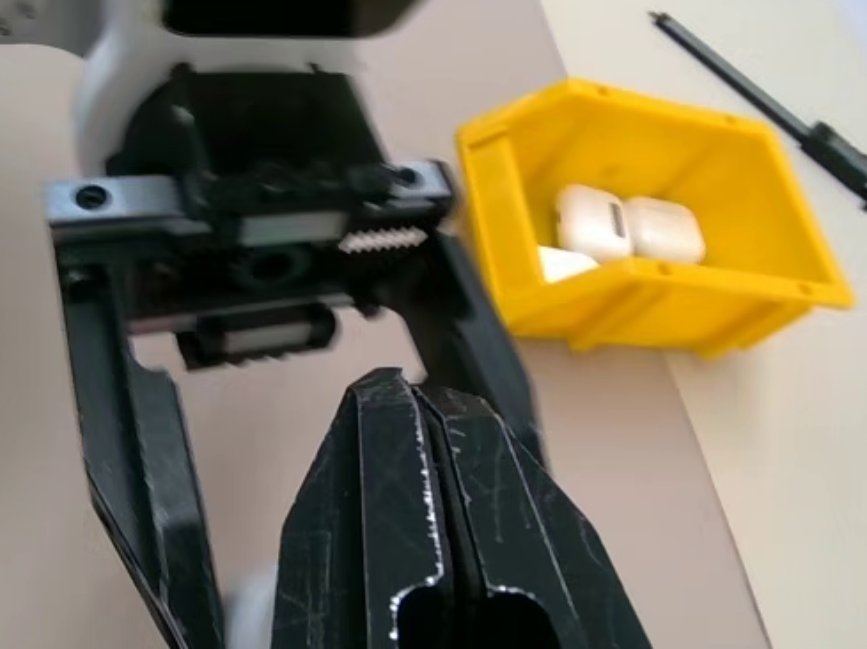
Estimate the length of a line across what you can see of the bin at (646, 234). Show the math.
Actual size: about 15.3 cm
Endpoints: (586, 82), (693, 350)
Size in pixels = sqrt((693 - 586)^2 + (350 - 82)^2) = 289 px
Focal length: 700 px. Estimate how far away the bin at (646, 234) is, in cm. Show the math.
Distance = focal length * actual size / size in pixels = 700 * 15.3 / 289 = 37.1 cm
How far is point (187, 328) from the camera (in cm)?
14.3
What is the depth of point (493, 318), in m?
0.14
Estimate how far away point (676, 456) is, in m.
0.35
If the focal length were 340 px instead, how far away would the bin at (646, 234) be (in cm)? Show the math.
Distance = focal length * actual size / size in pixels = 340 * 15.3 / 289 = 18.0 cm
